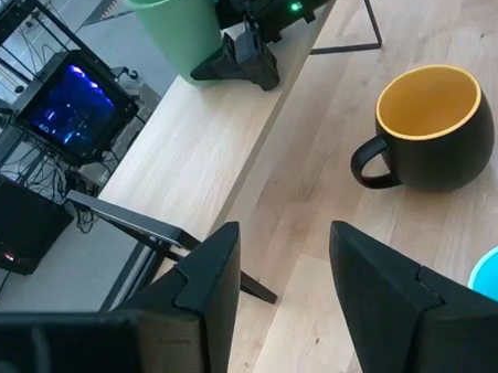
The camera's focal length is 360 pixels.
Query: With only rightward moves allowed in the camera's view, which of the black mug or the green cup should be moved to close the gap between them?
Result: the green cup
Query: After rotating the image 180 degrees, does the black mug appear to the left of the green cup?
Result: yes
